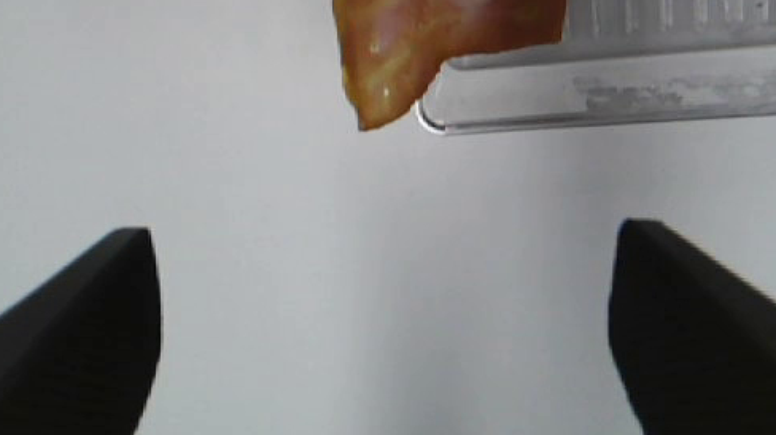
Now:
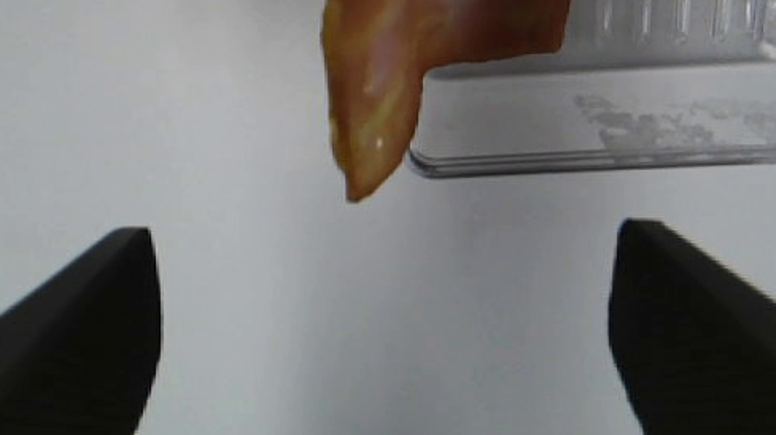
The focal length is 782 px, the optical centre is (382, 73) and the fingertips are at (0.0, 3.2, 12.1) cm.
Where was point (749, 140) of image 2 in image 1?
[713, 102]
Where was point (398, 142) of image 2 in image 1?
[404, 95]
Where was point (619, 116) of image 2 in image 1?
[606, 89]
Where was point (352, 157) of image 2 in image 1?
[361, 97]
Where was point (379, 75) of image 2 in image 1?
[384, 41]
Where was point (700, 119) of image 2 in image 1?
[675, 89]
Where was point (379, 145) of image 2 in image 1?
[385, 93]
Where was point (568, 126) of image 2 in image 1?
[563, 97]
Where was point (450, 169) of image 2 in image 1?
[459, 129]
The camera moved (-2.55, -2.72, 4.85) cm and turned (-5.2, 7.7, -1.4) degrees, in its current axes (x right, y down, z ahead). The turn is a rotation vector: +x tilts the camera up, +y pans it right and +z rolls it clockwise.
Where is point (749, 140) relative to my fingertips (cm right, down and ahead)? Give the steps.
Match in image 1: (713, 102)
Lens distortion: small
Corrected for the turn = (713, 102) rotated by (5.2, -7.7, 1.4) degrees = (595, 38)
Shift in x = 595 − 749 = -154 px
Pixels from centre = 595 − 382 = 213 px
Depth = (focal length × move right − pixels from centre × move ahead) / shift = (782 × (-2.55) − 213 × 4.85) / (-154) = (-1994.1 − 1033.05) / (-154) = -3027.15 / (-154) = 19.7 cm
Right of the camera = (x − centre x) × depth / focal length = (749 − 382) × 19.7 / 782 = 9.2 cm
Down from the camera = (y − centre y) × depth / focal length = (140 − 73) × 19.7 / 782 = 1.7 cm
Offset = (right, down, depth) − fingertips = (9.2, 1.7, 19.7) − (0.0, 3.2, 12.1) = (9.2, -1.5, 7.6) cm
Between the fingers? no
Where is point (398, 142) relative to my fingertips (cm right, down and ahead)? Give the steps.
Match in image 1: (404, 95)
Lens distortion: small
Corrected for the turn = (404, 95) rotated by (5.2, -7.7, 1.4) degrees = (299, 23)
Shift in y = 23 − 142 = -119 px
Pixels from centre = 23 − 73 = -50 px
Depth = (focal length × move down − pixels from centre × move ahead) / shift = (782 × (-2.72) − (-50) × 4.85) / (-119) = (-2127.04 − (-242.5)) / (-119) = -1884.54 / (-119) = 15.8 cm
Right of the camera = (x − centre x) × depth / focal length = (398 − 382) × 15.8 / 782 = 0.3 cm
Down from the camera = (y − centre y) × depth / focal length = (142 − 73) × 15.8 / 782 = 1.4 cm
Offset = (right, down, depth) − fingertips = (0.3, 1.4, 15.8) − (0.0, 3.2, 12.1) = (0.3, -1.8, 3.7) cm
Between the fingers? no
